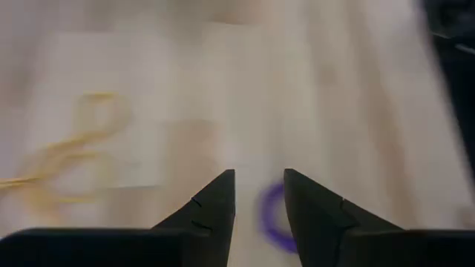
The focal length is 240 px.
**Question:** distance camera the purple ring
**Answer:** 7.4 in.

